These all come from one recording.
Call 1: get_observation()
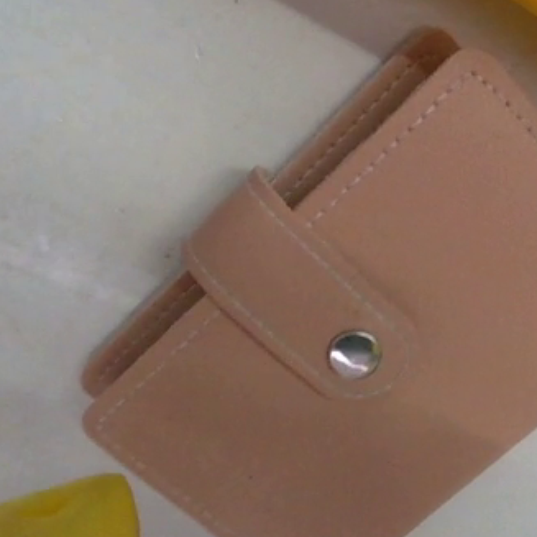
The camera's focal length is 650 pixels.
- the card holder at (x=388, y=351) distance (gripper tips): 0.034 m
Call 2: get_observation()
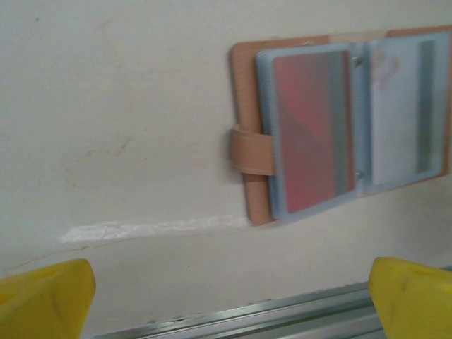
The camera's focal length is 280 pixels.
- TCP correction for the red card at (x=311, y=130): right by 0.045 m and up by 0.024 m
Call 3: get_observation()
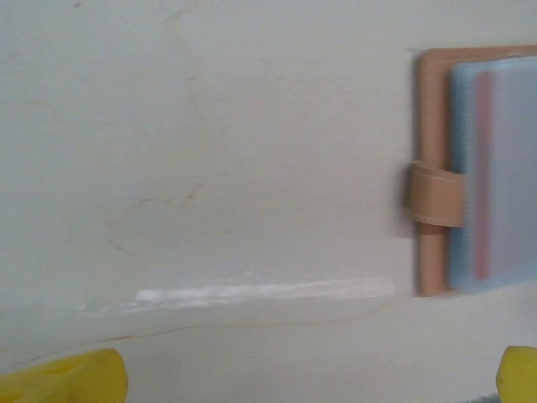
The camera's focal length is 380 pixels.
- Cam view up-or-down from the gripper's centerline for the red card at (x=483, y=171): up
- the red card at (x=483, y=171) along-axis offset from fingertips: 0.078 m
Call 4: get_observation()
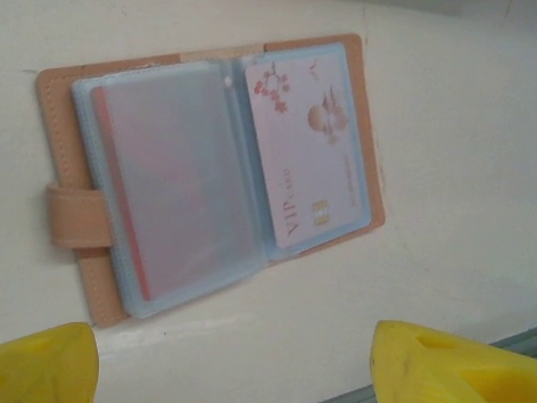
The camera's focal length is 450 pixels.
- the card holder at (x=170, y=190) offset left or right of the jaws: left by 0.025 m
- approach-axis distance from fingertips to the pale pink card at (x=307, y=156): 0.132 m
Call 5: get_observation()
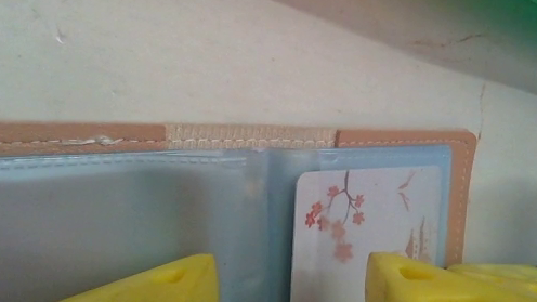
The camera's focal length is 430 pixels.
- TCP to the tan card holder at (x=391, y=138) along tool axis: 0.043 m
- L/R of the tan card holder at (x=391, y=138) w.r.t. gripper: right
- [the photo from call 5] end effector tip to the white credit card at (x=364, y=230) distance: 0.034 m
